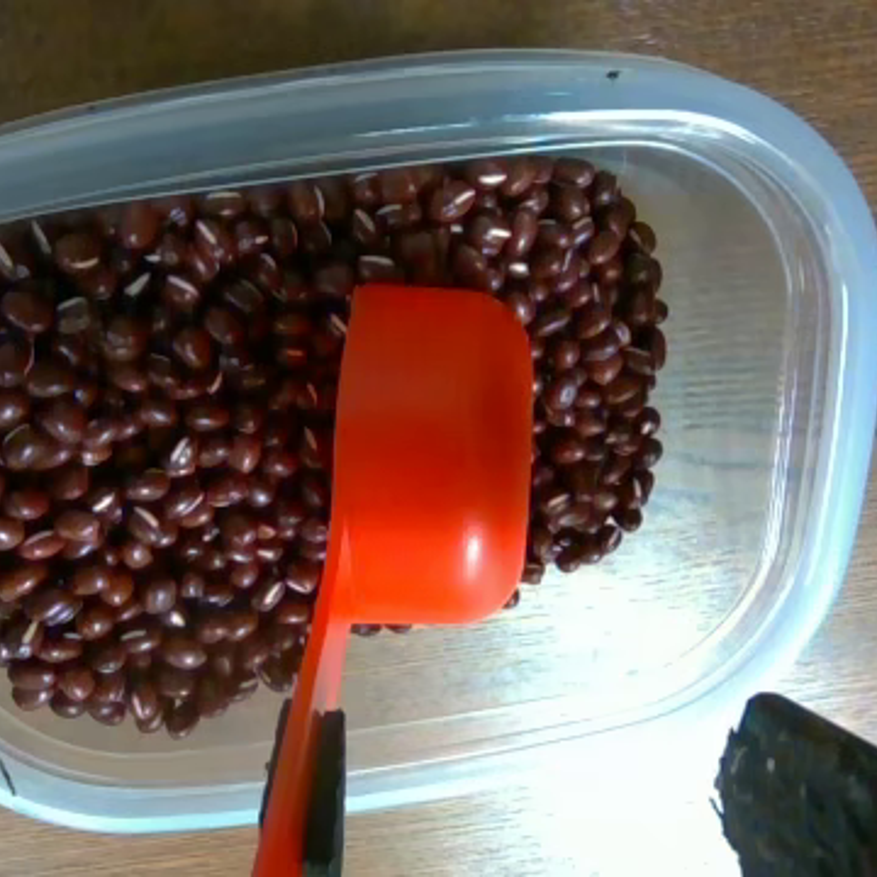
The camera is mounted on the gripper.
Stitching this image onto the left end of a panorama, would the container at pixel (612, 673) sit nearer the stitch line than the far edge? yes
Pushed sideways the long way to the frame's border, which border does the container at pixel (612, 673) hit, left or right? left
